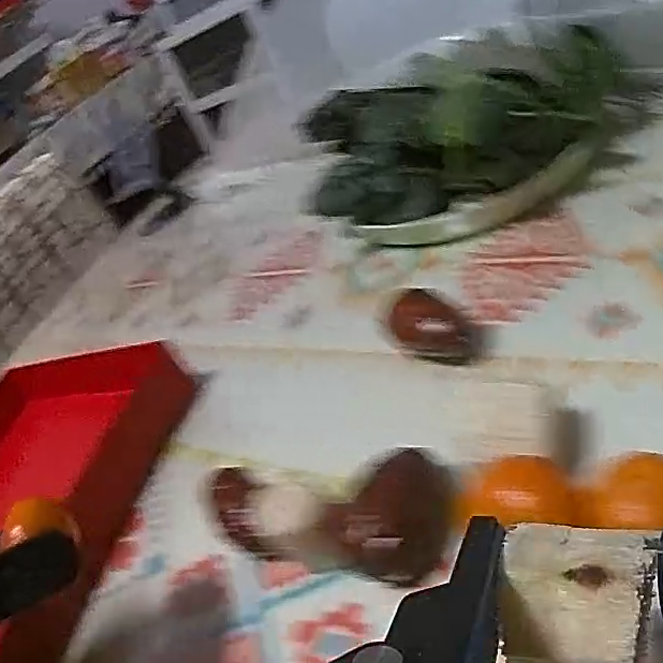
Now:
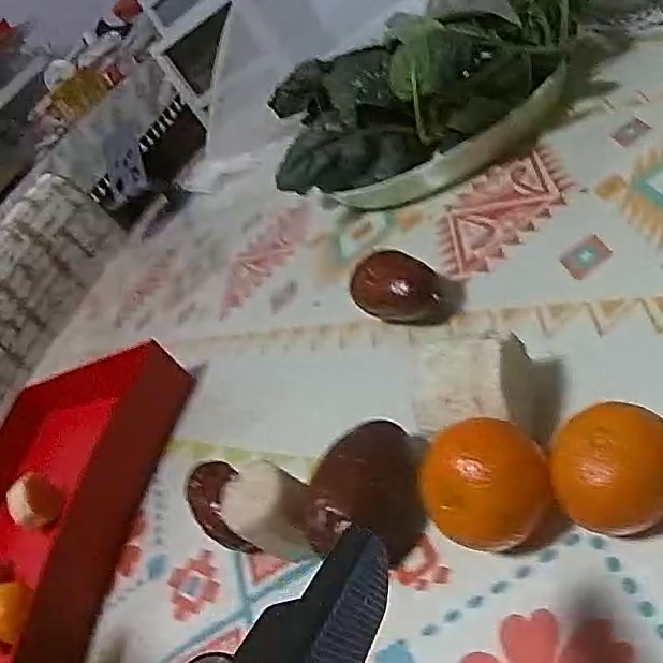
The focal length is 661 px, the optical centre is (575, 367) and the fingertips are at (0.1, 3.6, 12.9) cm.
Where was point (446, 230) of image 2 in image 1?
[470, 276]
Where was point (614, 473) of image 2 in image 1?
[647, 514]
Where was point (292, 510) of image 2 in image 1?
[324, 523]
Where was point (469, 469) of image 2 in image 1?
[512, 499]
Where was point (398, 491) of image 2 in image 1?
[436, 515]
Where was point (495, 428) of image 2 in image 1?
[538, 465]
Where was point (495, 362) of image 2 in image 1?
[532, 405]
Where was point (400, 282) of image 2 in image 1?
[438, 321]
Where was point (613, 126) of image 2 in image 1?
[633, 198]
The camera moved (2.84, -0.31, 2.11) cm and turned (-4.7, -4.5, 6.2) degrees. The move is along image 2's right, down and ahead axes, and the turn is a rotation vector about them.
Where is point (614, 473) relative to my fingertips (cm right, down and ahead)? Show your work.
Same point in image 1: (647, 514)
Lens distortion: small
Without the rotation = (647, 514) rotated by (4.7, 4.5, -6.2) degrees = (711, 448)
Shift in x = 711 - 614 = 97 px
Pixels from centre = 711 - 575 = 136 px
Depth = (focal length * move right - pixels from centre * move ahead) / shift = (661 * 2.84 - 136 * 2.11) / 97 = (1877.24 - 286.96) / 97 = 1590.28 / 97 = 16.4 cm
Right of the camera = (x - centre x) * depth / focal length = (614 - 575) * 16.4 / 661 = 1.0 cm
Down from the camera = (y - centre y) * depth / focal length = (473 - 367) * 16.4 / 661 = 2.6 cm
From the fingertips = (right, down, depth) - fingertips = (1.0, 2.6, 16.4) - (0.1, 3.6, 12.9) = (0.9, -1.0, 3.5) cm
Between the fingers? no
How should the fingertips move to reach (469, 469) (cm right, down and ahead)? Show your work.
Same point in image 1: (512, 499)
Lens distortion: small
Without the rotation = (512, 499) rotated by (4.7, 4.5, -6.2) degrees = (576, 446)
Shift in x = 576 - 469 = 107 px
Pixels from centre = 576 - 575 = 1 px
Depth = (focal length * move right - pixels from centre * move ahead) / shift = (661 * 2.84 - 1 * 2.11) / 107 = (1877.24 - 2.11) / 107 = 1875.13 / 107 = 17.5 cm
Right of the camera = (x - centre x) * depth / focal length = (469 - 575) * 17.5 / 661 = -2.8 cm
Down from the camera = (y - centre y) * depth / focal length = (469 - 367) * 17.5 / 661 = 2.7 cm
From the fingertips = (right, down, depth) - fingertips = (-2.8, 2.7, 17.5) - (0.1, 3.6, 12.9) = (-2.9, -0.9, 4.6) cm
Between the fingers? no
